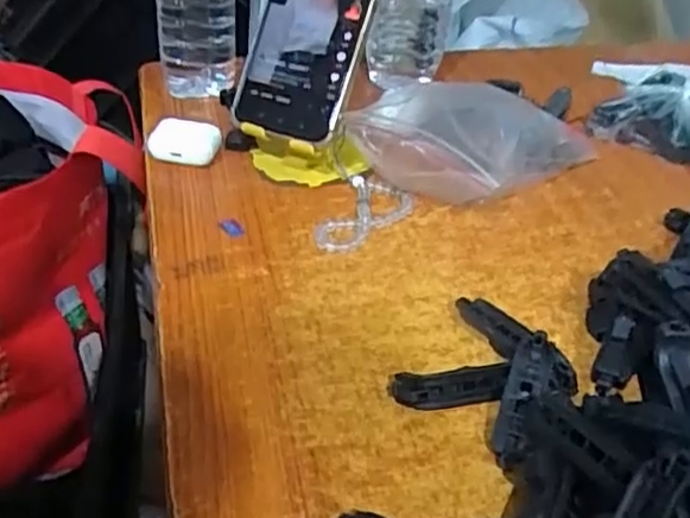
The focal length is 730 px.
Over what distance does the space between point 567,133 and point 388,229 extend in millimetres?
194

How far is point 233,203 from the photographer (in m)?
0.496

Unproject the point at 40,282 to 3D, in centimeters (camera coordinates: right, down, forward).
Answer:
(-25.5, 1.9, 60.8)

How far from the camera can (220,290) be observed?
0.423 m

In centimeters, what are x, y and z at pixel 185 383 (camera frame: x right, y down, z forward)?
(-8.0, 6.2, 36.8)

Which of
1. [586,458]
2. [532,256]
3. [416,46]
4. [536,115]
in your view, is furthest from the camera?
[416,46]

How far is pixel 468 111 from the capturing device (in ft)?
1.825

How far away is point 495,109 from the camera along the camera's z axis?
557 millimetres

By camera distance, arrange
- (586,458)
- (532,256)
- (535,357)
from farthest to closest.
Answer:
(532,256) → (535,357) → (586,458)

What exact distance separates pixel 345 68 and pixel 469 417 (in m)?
0.255

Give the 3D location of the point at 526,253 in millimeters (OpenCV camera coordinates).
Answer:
(119, -4, 484)

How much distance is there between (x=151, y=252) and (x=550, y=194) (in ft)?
0.947

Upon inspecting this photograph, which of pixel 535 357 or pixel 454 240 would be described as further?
pixel 454 240

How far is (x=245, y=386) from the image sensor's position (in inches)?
14.52

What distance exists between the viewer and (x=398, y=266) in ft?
1.503

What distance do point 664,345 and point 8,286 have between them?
1.544 ft

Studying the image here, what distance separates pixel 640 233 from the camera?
517 millimetres

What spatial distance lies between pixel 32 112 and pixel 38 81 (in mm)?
36

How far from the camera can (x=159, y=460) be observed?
108.2cm

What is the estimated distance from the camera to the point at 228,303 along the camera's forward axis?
0.414 metres

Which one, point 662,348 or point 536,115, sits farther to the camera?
point 536,115

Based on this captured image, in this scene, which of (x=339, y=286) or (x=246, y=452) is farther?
(x=339, y=286)

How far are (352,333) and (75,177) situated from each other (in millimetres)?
314
